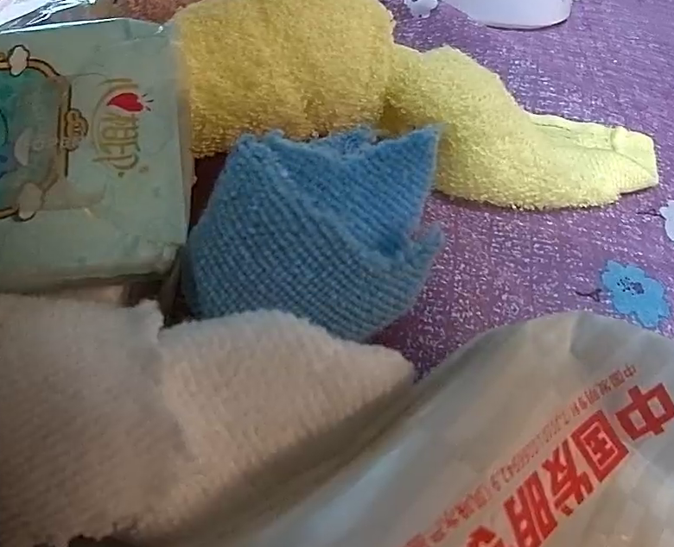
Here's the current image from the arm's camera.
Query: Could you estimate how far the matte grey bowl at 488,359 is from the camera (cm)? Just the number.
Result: can't see any matte grey bowl
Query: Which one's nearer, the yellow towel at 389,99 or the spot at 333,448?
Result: spot at 333,448
